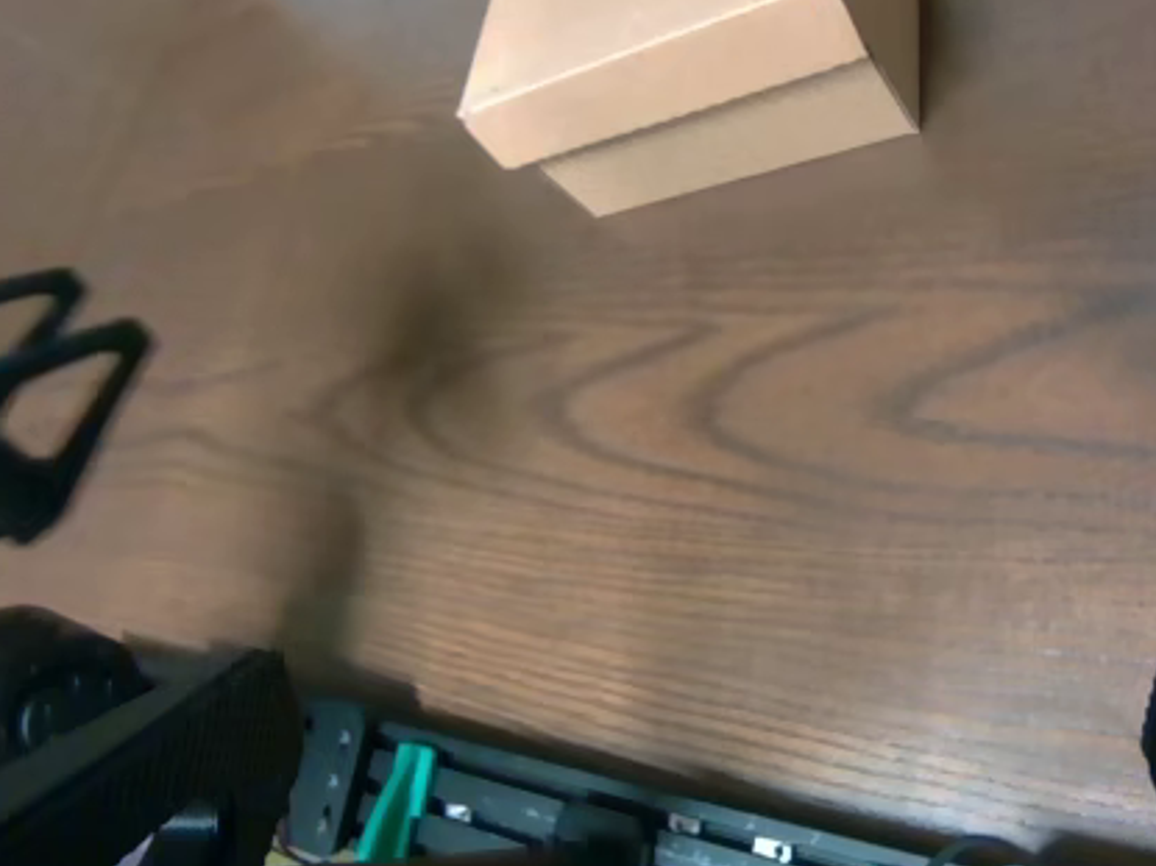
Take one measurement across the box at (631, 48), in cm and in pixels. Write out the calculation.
Physical size ≈ 21.2 cm
Edges: (477, 48), (917, 48)
Apparent size = 917 - 477 = 440 px
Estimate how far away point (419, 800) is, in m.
0.406
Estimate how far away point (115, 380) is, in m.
0.341
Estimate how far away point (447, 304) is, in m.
0.563
